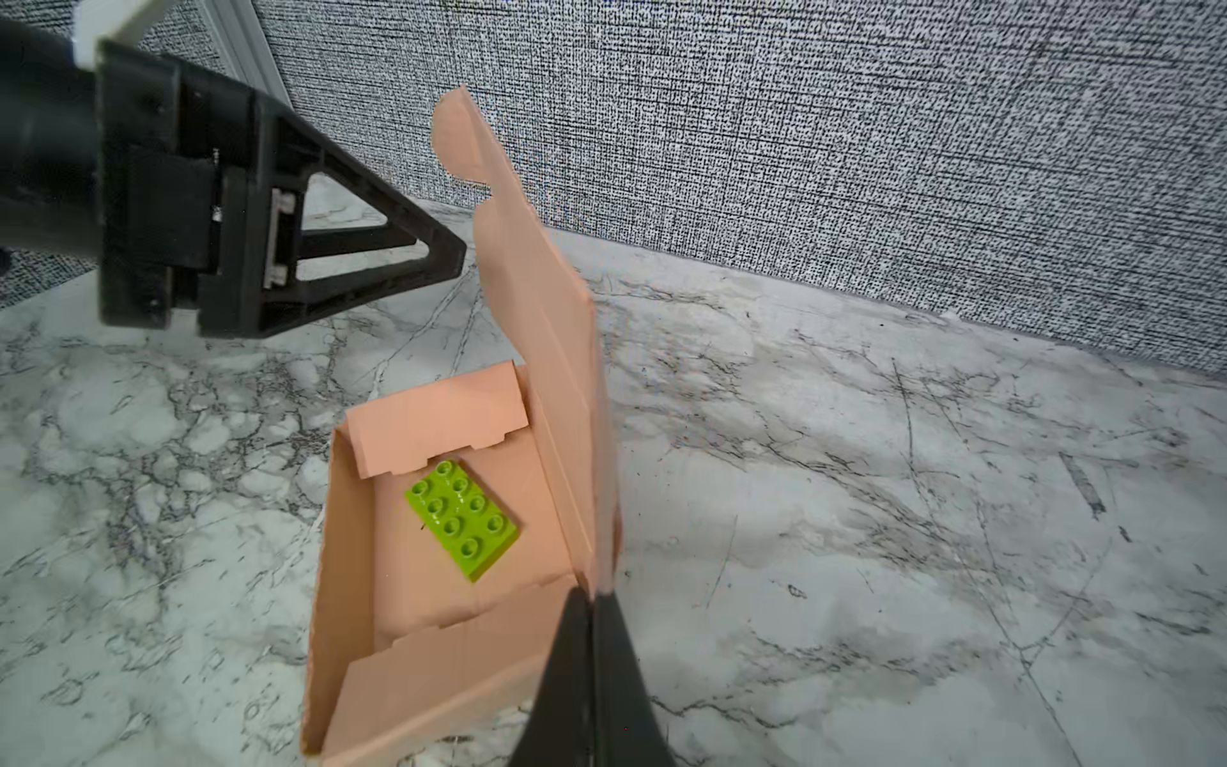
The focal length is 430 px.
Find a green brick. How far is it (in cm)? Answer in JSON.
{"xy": [462, 519], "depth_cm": 22.8}
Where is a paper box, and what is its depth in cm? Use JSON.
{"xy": [404, 592], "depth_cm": 21.4}
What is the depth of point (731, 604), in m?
0.215
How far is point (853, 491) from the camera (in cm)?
25.9
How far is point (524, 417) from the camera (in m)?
0.251
